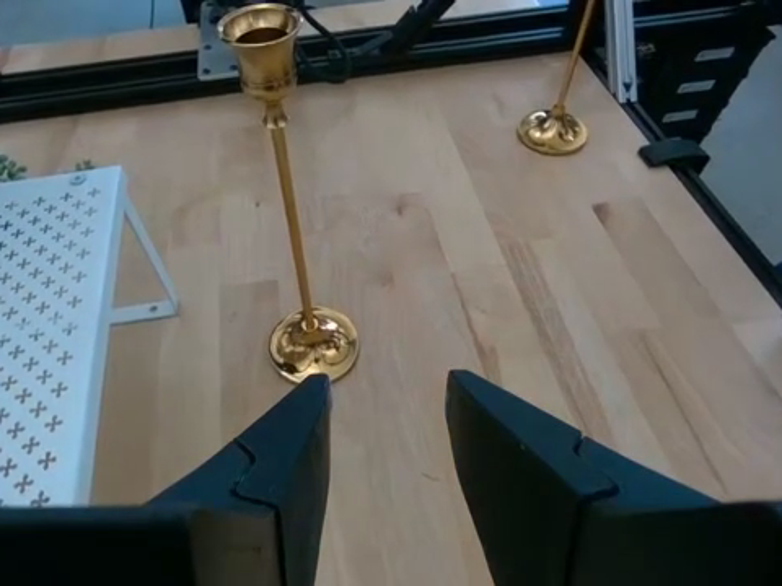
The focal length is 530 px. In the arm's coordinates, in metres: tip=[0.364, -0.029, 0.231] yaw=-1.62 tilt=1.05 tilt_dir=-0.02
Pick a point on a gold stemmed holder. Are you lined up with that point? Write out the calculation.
Gold stemmed holder: at (315, 342)
Spot straight below the gripper: below the image
Offset right in the image: about -0.036 m
Offset up in the image: about 0.160 m
Image right, in the arm's axes = (cos(yaw), sin(yaw)) = (cos(-1.62), sin(-1.62)) = (-0.049, -0.999)
Image up, in the arm's axes = (-sin(yaw), cos(yaw)) = (0.999, -0.049)
Move = offset right * image right + offset up * image up = -0.036 * (-0.049, -0.999) + 0.160 * (0.999, -0.049) = (0.162, 0.028) m
New position = tip + move = (0.364, -0.029) + (0.162, 0.028) = (0.526, -0.001) m
Length of the move = sqrt(0.162^2 + 0.028^2) = 0.164 m
Lined up (within 0.02 m)? 0.164 >= 0.02, so no
